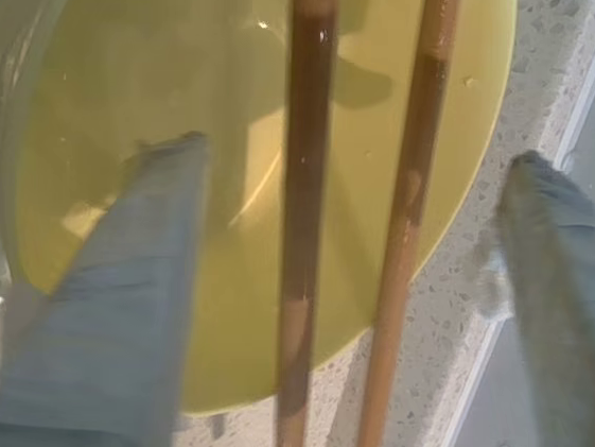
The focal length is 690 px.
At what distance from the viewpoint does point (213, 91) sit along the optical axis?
172 mm

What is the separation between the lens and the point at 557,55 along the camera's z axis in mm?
229

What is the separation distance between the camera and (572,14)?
0.735 feet

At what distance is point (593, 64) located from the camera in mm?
236

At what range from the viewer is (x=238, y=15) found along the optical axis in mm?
166

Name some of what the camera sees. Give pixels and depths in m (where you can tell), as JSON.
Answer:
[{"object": "speckled counter", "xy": [448, 323]}, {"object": "pale-yellow bowl", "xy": [105, 90], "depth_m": 0.155}]

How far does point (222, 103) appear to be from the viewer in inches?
6.91

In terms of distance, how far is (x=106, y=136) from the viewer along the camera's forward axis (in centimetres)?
16.0

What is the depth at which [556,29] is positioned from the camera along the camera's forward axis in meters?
0.224
